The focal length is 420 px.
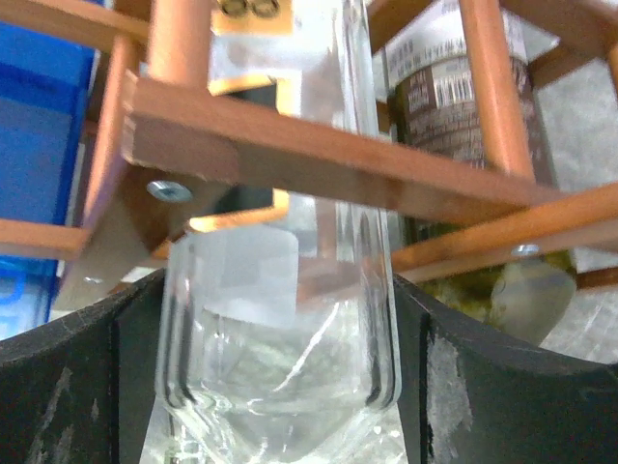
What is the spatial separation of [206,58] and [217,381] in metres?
0.08

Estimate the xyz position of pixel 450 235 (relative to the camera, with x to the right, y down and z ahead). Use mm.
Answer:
(46, 1, 139)

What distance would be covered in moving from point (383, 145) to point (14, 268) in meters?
0.22

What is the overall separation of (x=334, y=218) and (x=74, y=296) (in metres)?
0.14

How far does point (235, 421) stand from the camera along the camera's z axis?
0.11 m

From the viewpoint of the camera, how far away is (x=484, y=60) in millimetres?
139

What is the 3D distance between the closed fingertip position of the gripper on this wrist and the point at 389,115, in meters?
0.13

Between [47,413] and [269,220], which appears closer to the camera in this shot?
[47,413]

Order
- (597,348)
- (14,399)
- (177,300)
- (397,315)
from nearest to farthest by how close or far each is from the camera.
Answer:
(14,399) < (177,300) < (397,315) < (597,348)

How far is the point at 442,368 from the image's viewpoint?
9.3cm

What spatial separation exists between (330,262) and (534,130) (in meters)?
0.12

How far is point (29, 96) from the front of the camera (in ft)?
0.68

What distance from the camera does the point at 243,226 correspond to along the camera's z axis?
11.2 centimetres

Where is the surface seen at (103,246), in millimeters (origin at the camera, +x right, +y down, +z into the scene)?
(-60, 4, 119)

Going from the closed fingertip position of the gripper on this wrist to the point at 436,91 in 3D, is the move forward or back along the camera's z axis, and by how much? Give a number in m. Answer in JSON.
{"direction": "forward", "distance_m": 0.040}

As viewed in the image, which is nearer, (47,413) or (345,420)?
(47,413)

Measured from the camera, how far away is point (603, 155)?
277 millimetres

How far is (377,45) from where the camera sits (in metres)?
0.21

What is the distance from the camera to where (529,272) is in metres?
0.17

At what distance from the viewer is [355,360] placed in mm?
112

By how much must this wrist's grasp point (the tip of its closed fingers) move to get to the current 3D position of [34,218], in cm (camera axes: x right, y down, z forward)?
(-12.1, -2.4, 4.7)

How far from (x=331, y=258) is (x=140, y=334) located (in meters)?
0.06

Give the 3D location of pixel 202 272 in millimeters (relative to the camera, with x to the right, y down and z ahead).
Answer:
(-28, 11, 109)

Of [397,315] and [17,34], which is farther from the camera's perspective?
[17,34]

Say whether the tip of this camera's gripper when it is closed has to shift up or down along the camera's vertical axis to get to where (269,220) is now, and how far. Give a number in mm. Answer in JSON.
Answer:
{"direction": "up", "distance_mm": 21}

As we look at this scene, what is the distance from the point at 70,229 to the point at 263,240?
8.7cm

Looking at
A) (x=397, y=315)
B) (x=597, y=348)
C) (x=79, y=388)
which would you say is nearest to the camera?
(x=79, y=388)
